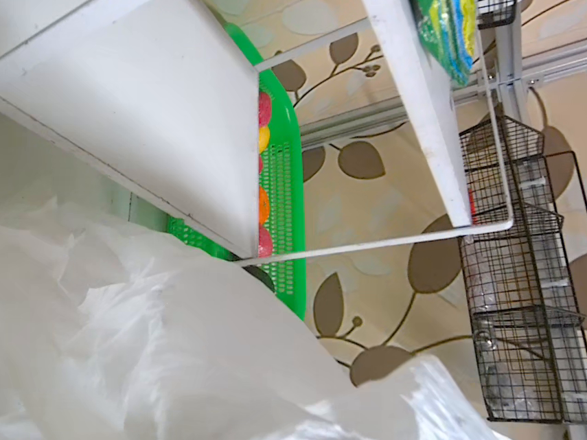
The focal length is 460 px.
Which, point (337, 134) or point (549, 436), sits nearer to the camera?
point (549, 436)

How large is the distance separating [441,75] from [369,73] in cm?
58.8

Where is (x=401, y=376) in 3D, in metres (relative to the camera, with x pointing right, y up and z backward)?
(0.029, -0.042, -0.141)

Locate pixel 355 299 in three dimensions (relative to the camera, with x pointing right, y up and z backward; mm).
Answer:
(99, -135, -876)

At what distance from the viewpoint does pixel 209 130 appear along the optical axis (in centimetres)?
38.4

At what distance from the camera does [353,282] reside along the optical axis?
0.887m

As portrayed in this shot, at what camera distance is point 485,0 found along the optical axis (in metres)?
0.482

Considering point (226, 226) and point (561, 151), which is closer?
point (226, 226)

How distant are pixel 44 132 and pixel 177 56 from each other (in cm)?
15.5

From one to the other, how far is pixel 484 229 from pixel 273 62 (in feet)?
0.832

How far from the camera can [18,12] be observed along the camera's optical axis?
0.213 meters

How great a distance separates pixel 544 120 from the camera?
33.38 inches

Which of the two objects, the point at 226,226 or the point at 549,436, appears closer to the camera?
the point at 226,226

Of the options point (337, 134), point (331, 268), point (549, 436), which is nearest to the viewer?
point (549, 436)

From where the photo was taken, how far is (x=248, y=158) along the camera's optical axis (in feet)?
1.466

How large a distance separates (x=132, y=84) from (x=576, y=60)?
770 mm

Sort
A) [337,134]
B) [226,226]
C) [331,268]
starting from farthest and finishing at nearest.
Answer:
[337,134] → [331,268] → [226,226]

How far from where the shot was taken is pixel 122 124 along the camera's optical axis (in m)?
0.277

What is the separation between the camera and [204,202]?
358mm

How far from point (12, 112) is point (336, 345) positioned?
73.5 cm

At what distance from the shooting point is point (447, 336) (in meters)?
0.807

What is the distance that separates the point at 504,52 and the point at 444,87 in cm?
56.0

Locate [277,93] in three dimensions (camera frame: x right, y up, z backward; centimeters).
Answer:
(-3.4, 19.2, -76.4)
